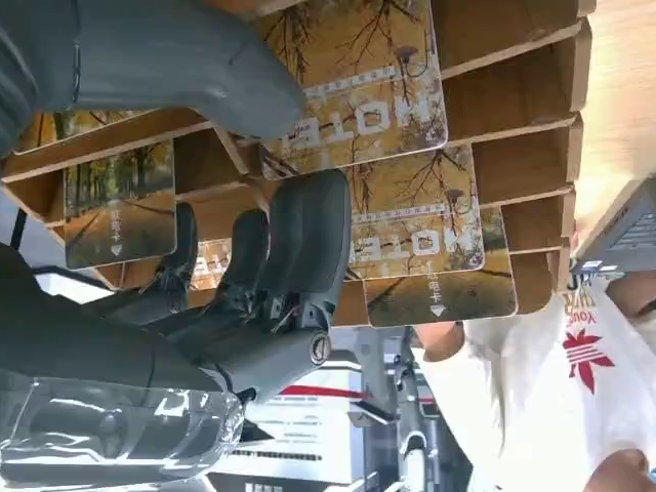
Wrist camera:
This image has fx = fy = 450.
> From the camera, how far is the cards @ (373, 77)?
~12.6 centimetres
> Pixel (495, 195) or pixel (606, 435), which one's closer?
pixel (495, 195)
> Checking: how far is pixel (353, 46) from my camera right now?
~12.7 centimetres
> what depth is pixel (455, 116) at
~14.0 centimetres
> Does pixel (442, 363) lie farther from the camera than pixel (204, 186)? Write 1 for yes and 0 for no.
1
